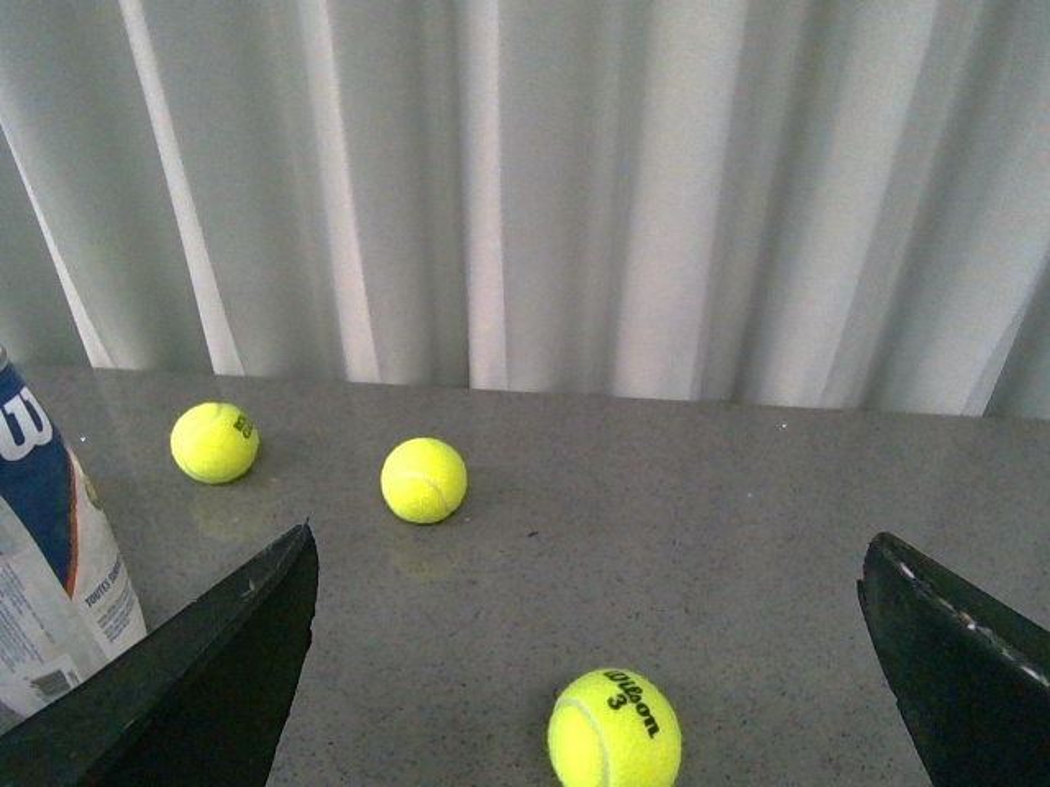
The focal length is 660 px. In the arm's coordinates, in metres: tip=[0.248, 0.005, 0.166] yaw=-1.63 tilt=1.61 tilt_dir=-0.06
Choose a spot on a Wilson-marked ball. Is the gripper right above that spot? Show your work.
Wilson-marked ball: pixel (614, 727)
Going straight down, the gripper lands: below the image
Offset right in the image ~ 0.030 m
Offset up in the image ~ 0.124 m
Image right, in the arm's axes = (cos(yaw), sin(yaw)) = (cos(-1.63), sin(-1.63)) = (-0.059, -0.998)
Image up, in the arm's axes = (-sin(yaw), cos(yaw)) = (0.998, -0.059)
Move = offset right * image right + offset up * image up = 0.030 * (-0.059, -0.998) + 0.124 * (0.998, -0.059) = (0.122, -0.037) m
New position = tip + move = (0.248, 0.005) + (0.122, -0.037) = (0.370, -0.032) m
Length of the move = sqrt(0.122**2 + (-0.037)**2) = 0.127 m
Lined up (within 0.02 m)? 0.127 >= 0.02, so no
